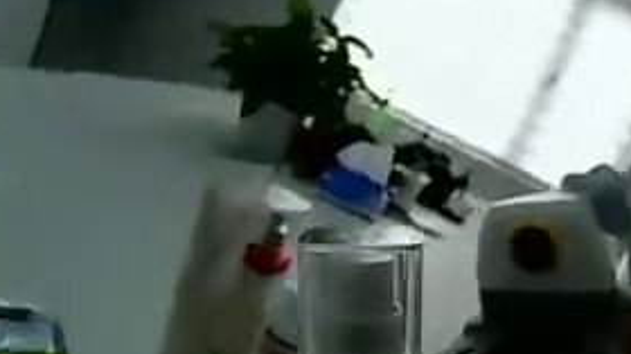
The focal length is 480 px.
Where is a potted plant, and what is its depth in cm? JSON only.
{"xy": [294, 73], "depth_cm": 102.5}
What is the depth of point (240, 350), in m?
0.33
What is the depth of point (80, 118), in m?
0.80
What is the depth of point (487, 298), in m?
0.24
